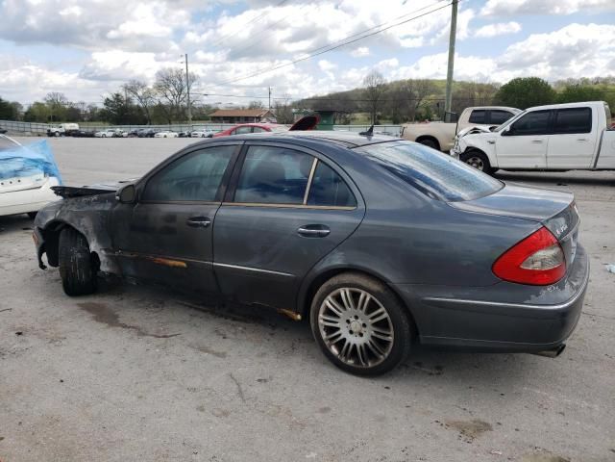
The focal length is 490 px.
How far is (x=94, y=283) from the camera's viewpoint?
4668 mm

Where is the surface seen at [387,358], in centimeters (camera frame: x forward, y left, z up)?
(299, -49, -78)

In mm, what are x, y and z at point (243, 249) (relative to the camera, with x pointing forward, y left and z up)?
(3420, 448, -131)

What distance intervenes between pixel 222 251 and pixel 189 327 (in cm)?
82

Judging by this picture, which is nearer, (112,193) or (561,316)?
(561,316)

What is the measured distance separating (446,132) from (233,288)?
12.4 m

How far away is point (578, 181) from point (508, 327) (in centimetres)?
1069

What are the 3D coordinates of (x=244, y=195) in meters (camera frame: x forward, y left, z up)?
(3.52, 0.45, 0.25)

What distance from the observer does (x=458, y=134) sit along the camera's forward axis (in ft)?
43.8

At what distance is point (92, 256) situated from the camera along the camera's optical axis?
454 centimetres

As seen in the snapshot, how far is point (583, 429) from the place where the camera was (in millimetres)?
2551

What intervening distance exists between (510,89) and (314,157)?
187ft

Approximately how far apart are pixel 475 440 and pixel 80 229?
364 centimetres

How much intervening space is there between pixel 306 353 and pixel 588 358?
75.1 inches

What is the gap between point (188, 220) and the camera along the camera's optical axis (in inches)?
146

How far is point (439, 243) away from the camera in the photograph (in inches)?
107

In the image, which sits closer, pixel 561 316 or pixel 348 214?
pixel 561 316

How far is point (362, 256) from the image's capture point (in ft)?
9.57

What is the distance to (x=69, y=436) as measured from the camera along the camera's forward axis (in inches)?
103

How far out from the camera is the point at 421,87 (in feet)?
218

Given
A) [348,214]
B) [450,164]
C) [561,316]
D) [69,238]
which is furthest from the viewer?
[69,238]

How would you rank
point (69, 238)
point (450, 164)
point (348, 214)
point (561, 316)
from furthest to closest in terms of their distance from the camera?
point (69, 238), point (450, 164), point (348, 214), point (561, 316)

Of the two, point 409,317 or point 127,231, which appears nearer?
point 409,317
